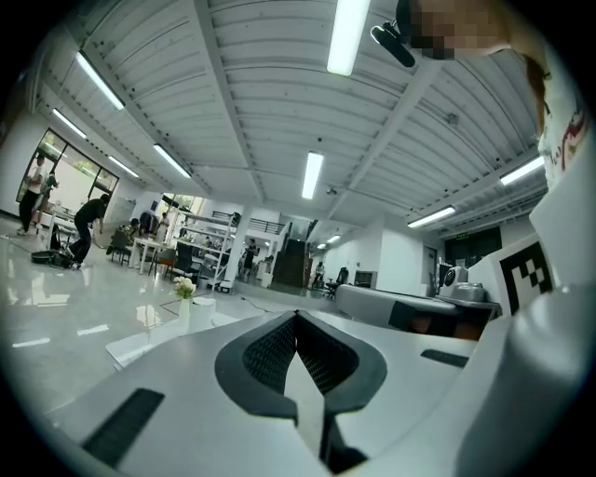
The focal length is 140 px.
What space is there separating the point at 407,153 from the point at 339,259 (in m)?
4.153

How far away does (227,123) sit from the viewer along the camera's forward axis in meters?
1.537

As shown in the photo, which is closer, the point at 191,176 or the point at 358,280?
the point at 191,176

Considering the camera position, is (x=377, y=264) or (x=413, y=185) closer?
(x=413, y=185)

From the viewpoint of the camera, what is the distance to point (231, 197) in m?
4.214

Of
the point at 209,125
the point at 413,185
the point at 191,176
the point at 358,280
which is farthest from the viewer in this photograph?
the point at 358,280

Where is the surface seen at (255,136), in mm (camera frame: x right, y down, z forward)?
(-690, -1716, 1980)

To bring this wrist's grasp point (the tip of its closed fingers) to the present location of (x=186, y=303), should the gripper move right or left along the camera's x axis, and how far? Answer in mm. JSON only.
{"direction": "left", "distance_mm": 792}

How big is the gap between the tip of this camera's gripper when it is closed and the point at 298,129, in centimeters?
234.5

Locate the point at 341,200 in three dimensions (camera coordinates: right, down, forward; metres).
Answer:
(1.007, -0.897, 3.088)

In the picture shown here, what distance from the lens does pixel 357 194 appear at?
9.878 feet

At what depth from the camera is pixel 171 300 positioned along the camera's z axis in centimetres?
183.3

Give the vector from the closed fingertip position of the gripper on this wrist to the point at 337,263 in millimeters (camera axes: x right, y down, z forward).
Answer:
(1526, 839, 5113)

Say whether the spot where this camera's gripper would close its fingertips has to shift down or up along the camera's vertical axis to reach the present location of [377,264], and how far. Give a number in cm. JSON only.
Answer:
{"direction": "down", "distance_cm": 54.7}

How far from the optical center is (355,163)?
7.150 ft

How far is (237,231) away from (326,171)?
294.7 centimetres

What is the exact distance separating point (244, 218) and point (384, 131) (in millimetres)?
3929

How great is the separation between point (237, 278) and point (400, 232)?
201.62 inches

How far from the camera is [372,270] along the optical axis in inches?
131.23

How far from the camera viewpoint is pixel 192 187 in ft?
13.565

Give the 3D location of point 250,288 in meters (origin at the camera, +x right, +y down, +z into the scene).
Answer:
(-1.309, 1.373, 3.766)

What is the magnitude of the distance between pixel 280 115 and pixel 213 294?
374.7 centimetres

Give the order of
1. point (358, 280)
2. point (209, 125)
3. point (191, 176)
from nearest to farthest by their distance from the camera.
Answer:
point (209, 125), point (191, 176), point (358, 280)

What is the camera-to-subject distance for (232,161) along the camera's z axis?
8.889ft

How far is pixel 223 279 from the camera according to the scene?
12.407ft

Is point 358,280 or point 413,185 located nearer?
point 413,185

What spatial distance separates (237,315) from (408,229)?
459.8 cm
